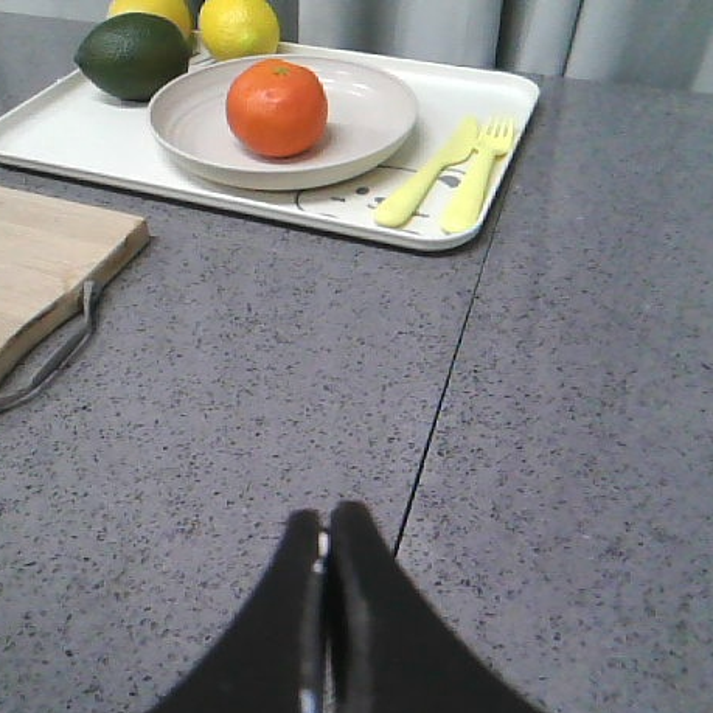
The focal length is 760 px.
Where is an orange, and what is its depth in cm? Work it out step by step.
Location: (277, 101)
Opposite edges: (226, 100), (326, 116)
Apparent span = sqrt((326 - 226)^2 + (116 - 100)^2) = 101 px
Real span ≈ 7.0 cm
Distance from the camera = focal length * real span / apparent span = 760 * 7.0 / 101 = 52.7 cm
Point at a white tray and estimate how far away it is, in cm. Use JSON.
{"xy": [70, 131], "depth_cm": 59.8}
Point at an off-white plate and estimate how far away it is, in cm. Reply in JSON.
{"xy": [370, 104], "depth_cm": 62.2}
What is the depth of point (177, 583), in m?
0.301
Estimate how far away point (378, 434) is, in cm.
35.9
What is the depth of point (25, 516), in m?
0.326
